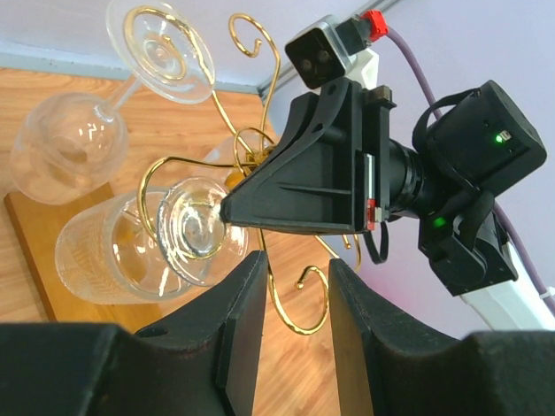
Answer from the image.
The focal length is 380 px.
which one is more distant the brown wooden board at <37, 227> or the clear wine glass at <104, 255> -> the brown wooden board
